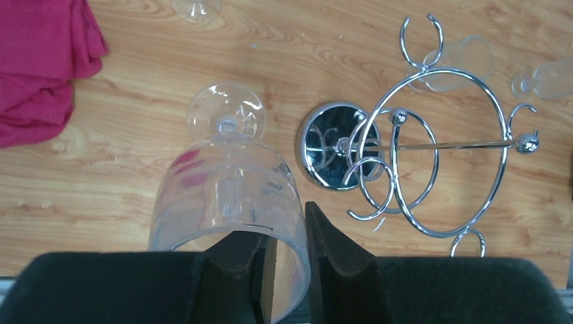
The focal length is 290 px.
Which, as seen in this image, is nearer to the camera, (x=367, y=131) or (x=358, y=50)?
(x=367, y=131)

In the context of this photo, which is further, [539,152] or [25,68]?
[539,152]

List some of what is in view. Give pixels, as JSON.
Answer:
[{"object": "clear wine glass", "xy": [226, 178]}]

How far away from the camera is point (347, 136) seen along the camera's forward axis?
46.5 cm

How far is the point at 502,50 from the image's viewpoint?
581 millimetres

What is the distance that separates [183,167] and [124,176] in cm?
30.6

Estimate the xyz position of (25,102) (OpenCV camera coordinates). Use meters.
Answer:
(-0.302, -0.071, 0.327)

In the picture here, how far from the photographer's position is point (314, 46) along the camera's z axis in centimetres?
45.8

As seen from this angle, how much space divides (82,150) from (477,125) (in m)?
0.67

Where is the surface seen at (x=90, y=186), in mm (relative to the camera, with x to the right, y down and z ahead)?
(-262, 28, 376)

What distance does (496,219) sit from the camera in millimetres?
604

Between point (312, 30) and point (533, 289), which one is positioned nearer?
point (533, 289)

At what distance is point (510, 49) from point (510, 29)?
40 mm

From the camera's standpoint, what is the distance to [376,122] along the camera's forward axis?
500 millimetres

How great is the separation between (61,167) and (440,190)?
0.60 m

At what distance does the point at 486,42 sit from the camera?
0.56 meters

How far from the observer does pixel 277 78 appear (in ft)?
1.45

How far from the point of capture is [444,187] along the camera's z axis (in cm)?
55.5
